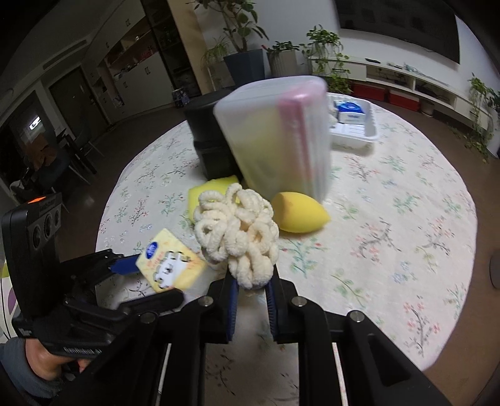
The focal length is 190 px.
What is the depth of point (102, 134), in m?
3.28
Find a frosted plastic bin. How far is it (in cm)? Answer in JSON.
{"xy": [273, 123], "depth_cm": 14.1}
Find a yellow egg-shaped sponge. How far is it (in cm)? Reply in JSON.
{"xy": [297, 213], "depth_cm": 16.5}
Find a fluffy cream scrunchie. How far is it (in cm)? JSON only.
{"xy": [240, 233], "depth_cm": 9.4}
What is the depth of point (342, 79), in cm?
118.6
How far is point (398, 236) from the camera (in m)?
0.16
